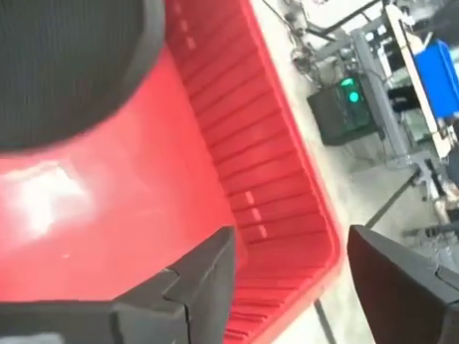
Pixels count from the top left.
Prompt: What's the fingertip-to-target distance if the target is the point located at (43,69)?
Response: Distance from the fingertips to the point located at (43,69): 3.7 in.

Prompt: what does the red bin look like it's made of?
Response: shiny plastic

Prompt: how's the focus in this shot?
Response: soft and a bit blurry

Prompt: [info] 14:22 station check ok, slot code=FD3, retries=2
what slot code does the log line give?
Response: the slot code in the log is FD3.

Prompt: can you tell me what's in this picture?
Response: it's a tilted view into a red bin with dark gripper fingers at the bottom edge, a blurry dark shape at the top left, and some cluttered equipment in the background.

